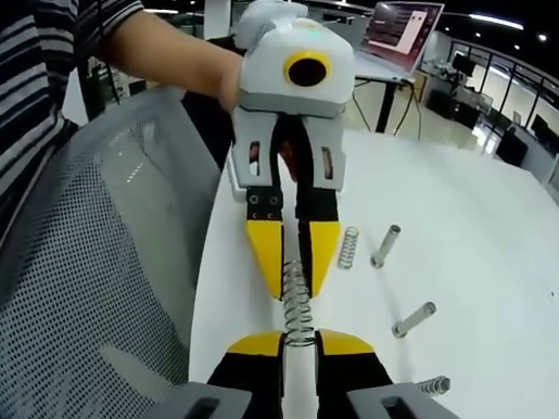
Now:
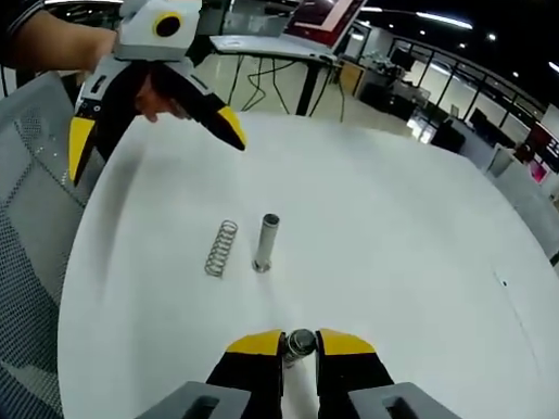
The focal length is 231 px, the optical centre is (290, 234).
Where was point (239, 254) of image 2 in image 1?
[359, 254]
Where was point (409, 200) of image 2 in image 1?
[479, 215]
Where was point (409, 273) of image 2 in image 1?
[477, 276]
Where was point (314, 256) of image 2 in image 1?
[411, 258]
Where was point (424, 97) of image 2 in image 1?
[487, 103]
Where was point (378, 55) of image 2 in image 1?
[439, 60]
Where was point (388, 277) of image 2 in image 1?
[462, 278]
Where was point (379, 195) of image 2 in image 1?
[456, 211]
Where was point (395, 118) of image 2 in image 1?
[461, 126]
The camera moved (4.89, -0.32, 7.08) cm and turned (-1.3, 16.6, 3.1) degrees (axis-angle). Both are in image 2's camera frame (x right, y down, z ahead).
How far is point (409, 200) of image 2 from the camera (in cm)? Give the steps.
In image 1: (479, 215)
Lens distortion: too large to triangulate
Depth ≈ 34.3 cm
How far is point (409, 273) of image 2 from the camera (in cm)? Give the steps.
In image 1: (477, 276)
Lens distortion: too large to triangulate
Depth ≈ 23.4 cm
